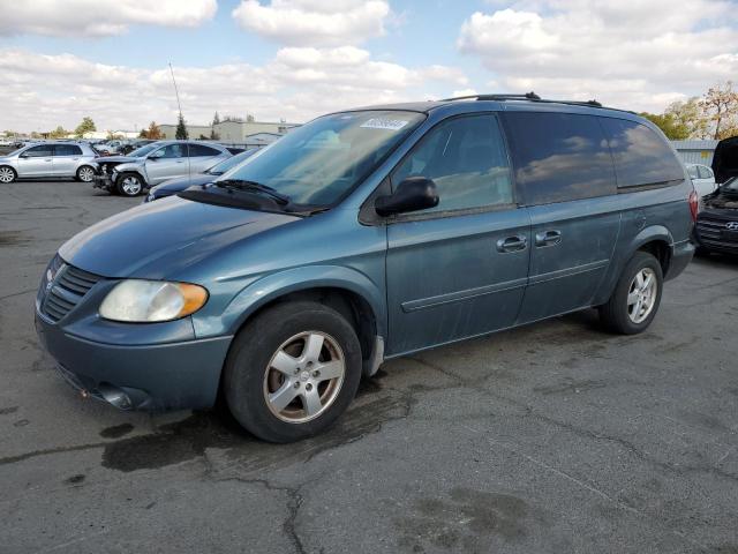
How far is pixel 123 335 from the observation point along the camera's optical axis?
2.71 meters

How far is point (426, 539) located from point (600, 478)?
1.01 m

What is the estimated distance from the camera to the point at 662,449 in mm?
3213

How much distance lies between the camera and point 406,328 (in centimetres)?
354

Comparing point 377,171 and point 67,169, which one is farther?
point 67,169

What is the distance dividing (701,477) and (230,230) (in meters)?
2.63

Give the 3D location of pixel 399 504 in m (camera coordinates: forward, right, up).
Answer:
(2.63, 0.13, -0.99)

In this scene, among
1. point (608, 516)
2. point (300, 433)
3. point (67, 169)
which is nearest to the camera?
point (608, 516)

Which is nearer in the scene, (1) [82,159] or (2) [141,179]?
(2) [141,179]

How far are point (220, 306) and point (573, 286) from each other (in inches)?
107

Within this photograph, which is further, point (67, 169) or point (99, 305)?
point (67, 169)

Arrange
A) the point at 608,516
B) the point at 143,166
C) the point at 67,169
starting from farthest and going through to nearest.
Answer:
the point at 67,169
the point at 143,166
the point at 608,516

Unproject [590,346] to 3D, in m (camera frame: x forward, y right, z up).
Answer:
(4.84, 1.77, -0.56)

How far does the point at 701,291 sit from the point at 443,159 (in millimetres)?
4871

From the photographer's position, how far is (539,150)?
411 centimetres

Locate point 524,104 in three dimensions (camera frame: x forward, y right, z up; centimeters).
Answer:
(421, 108, 120)

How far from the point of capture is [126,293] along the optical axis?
279cm

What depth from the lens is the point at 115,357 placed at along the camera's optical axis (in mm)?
2711

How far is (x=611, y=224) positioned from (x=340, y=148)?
2156 millimetres

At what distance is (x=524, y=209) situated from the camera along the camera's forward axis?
3.94m

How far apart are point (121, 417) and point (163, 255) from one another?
41.5 inches

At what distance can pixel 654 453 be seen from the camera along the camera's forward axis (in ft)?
10.4

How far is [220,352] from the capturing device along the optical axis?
2.83 metres
